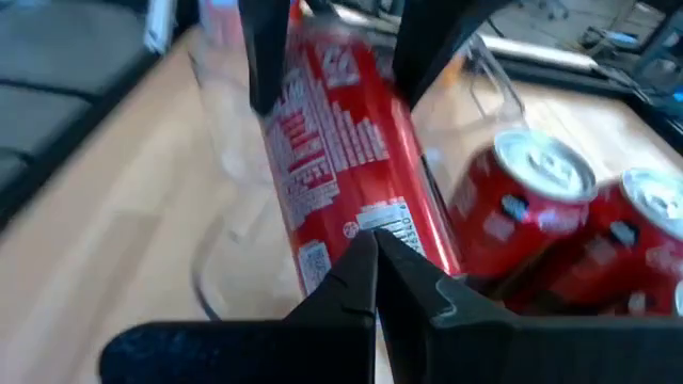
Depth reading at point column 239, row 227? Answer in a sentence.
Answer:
Looking through the camera, point column 239, row 227 is about 277 millimeters away.
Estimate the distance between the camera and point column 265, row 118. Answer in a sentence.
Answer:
Seen from the camera, point column 265, row 118 lies at a depth of 140 millimeters.
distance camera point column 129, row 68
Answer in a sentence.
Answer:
The estimated depth of point column 129, row 68 from the camera is 407 millimeters.
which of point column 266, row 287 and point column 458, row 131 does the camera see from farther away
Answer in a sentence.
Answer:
Comparing how far point column 266, row 287 and point column 458, row 131 are from the camera, the farther is point column 458, row 131.
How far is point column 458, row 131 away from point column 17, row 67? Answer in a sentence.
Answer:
The 3D distance between point column 458, row 131 and point column 17, row 67 comes to 505 millimeters.
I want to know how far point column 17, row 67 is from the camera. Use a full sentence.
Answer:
The distance from the camera to point column 17, row 67 comes out to 373 millimeters.
